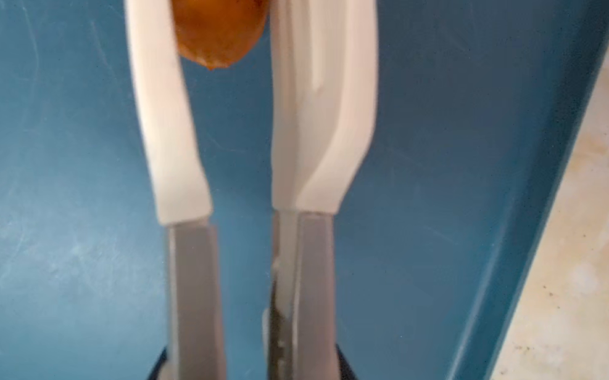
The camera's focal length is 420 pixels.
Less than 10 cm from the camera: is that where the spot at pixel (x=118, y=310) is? nope
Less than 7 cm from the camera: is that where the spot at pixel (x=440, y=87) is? nope
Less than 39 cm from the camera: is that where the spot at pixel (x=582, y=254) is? yep
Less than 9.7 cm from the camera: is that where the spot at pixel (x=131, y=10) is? yep
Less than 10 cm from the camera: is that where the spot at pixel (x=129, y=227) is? nope
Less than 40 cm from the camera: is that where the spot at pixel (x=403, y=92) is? yep
